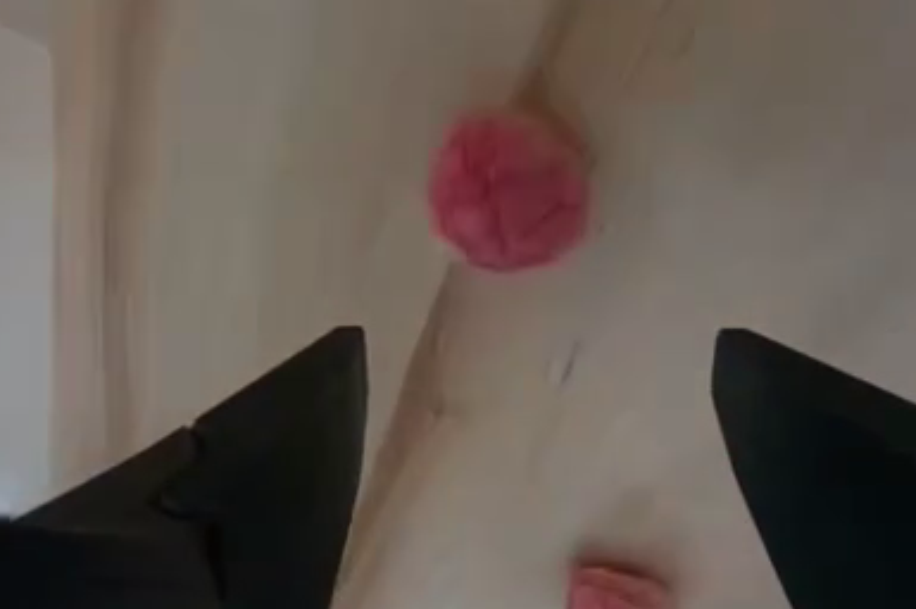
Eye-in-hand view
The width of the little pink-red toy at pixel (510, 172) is 2.7 centimetres.
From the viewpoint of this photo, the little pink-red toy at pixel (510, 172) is 12.9 centimetres away.
